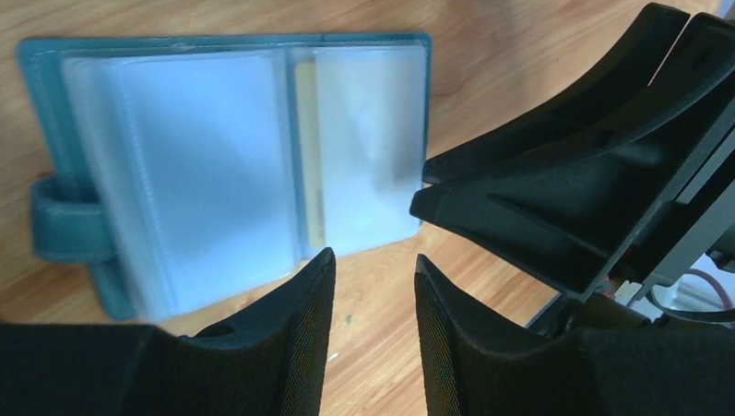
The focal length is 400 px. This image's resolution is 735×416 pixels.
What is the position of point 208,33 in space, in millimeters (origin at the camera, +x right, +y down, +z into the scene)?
(-58, -64, 145)

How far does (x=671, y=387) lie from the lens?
30 millimetres

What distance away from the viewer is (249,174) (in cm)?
15.7

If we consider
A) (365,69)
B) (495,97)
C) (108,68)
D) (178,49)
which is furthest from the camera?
(495,97)

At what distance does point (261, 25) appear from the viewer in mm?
154

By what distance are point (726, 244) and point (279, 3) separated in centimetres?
19.4

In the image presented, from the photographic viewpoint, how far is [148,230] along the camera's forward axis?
14.1cm

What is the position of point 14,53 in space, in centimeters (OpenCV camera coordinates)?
(-10.5, -4.6, 11.9)

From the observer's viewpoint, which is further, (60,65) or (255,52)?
(255,52)

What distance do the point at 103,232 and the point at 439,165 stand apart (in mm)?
143

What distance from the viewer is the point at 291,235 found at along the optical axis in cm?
17.6

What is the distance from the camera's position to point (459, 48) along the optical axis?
8.42 inches

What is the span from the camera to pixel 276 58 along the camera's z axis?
15.0cm

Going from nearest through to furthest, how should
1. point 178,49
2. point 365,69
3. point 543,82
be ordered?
1. point 178,49
2. point 365,69
3. point 543,82

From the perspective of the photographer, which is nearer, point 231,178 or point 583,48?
point 231,178

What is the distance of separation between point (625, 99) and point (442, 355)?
144 mm

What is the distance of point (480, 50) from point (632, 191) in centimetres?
12.1

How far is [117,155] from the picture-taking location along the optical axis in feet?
0.42

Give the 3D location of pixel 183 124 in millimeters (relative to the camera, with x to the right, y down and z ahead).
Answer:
(-63, -29, 137)

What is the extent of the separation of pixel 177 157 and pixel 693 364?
0.14 meters

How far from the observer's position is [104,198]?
131 millimetres

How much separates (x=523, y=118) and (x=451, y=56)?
0.193 feet

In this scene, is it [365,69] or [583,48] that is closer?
[365,69]
